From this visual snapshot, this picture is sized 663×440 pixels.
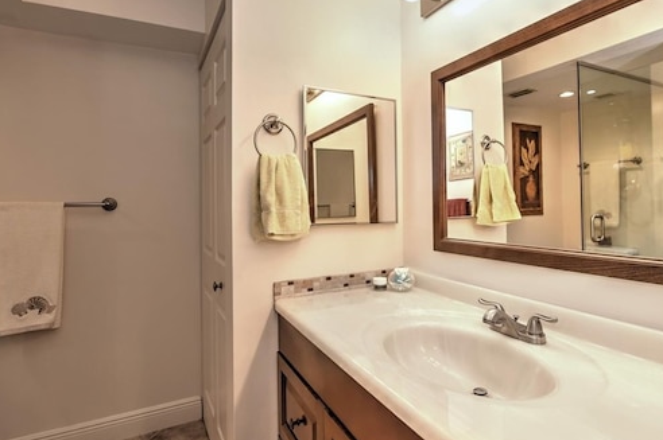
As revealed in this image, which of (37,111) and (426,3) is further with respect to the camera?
(37,111)

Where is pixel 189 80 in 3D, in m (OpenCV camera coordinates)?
(-0.81, -0.81, 2.06)

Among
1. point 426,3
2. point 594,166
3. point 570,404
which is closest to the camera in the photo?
point 570,404

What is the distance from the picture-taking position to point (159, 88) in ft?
6.59

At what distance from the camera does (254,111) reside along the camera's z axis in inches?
50.1

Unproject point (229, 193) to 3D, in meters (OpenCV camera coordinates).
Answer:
(-0.35, -0.10, 1.28)

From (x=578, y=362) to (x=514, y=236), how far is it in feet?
1.34

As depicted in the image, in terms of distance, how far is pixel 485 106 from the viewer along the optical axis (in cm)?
116

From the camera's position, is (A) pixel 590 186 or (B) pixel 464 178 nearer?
(A) pixel 590 186

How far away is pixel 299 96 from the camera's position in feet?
4.38

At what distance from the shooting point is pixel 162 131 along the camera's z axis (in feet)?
6.67

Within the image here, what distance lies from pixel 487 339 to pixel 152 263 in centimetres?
177

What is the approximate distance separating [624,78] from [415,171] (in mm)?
773

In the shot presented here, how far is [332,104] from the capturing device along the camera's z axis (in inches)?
54.1

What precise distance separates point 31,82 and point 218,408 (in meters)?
1.78

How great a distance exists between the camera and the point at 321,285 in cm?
139

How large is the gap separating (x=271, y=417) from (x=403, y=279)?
2.24ft

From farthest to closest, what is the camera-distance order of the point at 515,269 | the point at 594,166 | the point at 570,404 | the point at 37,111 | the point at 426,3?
the point at 37,111, the point at 426,3, the point at 515,269, the point at 594,166, the point at 570,404

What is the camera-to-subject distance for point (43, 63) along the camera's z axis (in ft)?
5.93

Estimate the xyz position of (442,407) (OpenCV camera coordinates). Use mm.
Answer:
(183, 302, 590)

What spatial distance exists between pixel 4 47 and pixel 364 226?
1.89m

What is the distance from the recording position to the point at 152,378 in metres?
2.06

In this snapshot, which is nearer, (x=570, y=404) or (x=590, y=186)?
(x=570, y=404)
